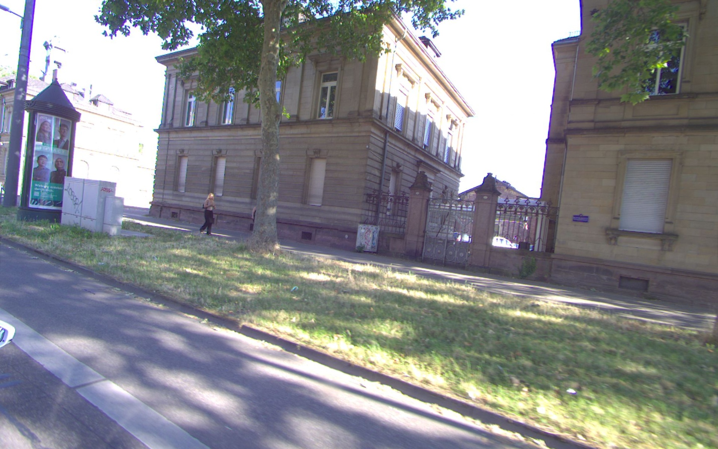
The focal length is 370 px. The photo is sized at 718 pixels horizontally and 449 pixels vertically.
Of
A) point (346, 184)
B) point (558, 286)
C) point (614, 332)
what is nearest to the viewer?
point (614, 332)

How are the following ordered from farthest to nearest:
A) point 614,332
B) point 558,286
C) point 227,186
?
point 227,186 > point 558,286 > point 614,332

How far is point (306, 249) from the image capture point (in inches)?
566

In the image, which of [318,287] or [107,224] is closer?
[318,287]

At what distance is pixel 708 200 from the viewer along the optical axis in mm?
9946

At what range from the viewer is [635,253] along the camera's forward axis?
10.7 m

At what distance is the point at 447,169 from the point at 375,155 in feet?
30.3

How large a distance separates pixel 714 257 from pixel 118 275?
46.5 ft

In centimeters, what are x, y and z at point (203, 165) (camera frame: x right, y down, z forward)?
(-896, -380, 2113)

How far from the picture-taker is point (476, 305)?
6.96m

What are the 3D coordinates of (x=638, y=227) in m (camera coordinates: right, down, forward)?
(8.17, -0.20, 10.84)

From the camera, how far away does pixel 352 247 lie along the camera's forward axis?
15664 mm

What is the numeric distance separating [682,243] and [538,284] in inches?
150

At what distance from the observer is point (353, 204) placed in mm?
15784

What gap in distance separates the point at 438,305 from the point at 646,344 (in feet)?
10.1

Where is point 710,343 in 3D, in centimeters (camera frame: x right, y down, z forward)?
(547, 163, 576)

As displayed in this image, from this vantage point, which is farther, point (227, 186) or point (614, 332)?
point (227, 186)

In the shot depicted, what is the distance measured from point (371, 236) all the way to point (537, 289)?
6.55 metres

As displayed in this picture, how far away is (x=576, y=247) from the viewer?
11495mm

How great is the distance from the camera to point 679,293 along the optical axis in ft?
33.4

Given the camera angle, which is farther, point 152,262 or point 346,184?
point 346,184

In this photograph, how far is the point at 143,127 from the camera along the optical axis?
48569 mm

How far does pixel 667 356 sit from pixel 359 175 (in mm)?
12146
